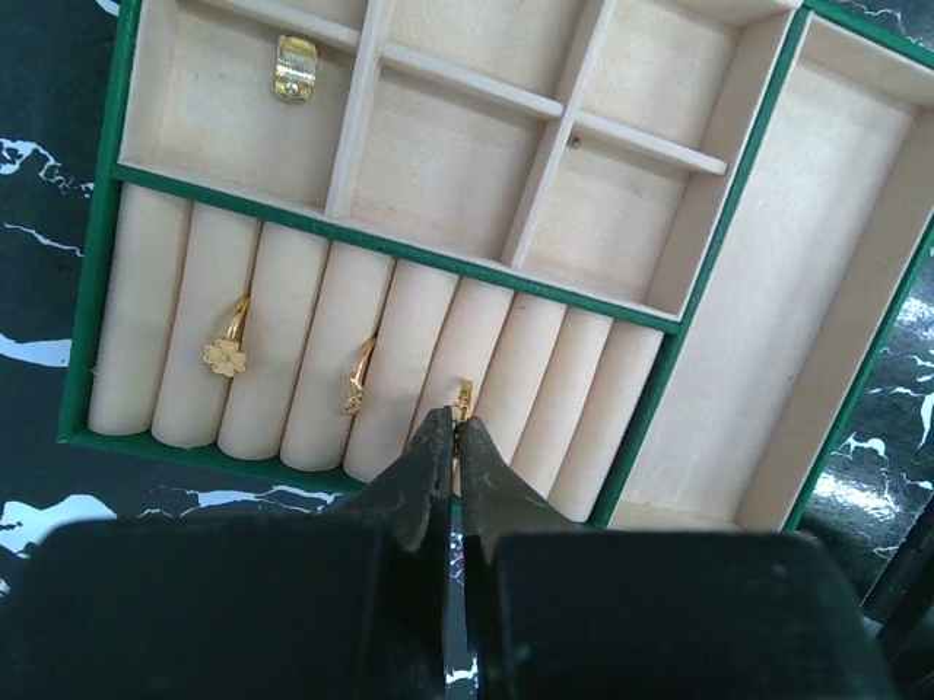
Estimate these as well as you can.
> so where's the little gold clip relative to the camera? x, y, z please, in centimetres, axes x right, y down, z forward.
(-4.2, -6.9, 13.6)
